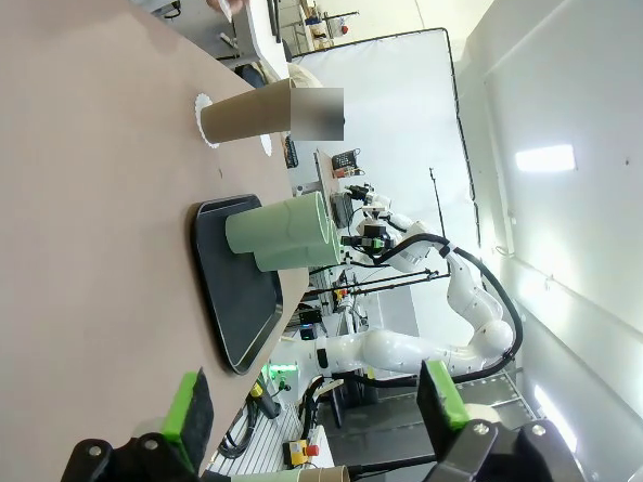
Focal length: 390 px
[request] Could you estimate how far the spot at (x=454, y=172) is from the camera?
[reply] 3.69 m
[request] What distance is the white lacy paper coaster at (x=198, y=105) from the camera at?
[reply] 0.60 m
[request] I want the one farther from the camera, the spot at (x=486, y=246) or the spot at (x=589, y=255).
[reply] the spot at (x=486, y=246)
[request] Report the depth value at the spot at (x=478, y=469).
[reply] 0.08 m
[request] how far away is the spot at (x=434, y=418) from the camera in this shot
[reply] 0.11 m
[request] Depth to the spot at (x=582, y=437), please.
[reply] 2.50 m
[request] Checking: how far is the spot at (x=570, y=138) from my camera right now?
[reply] 2.43 m
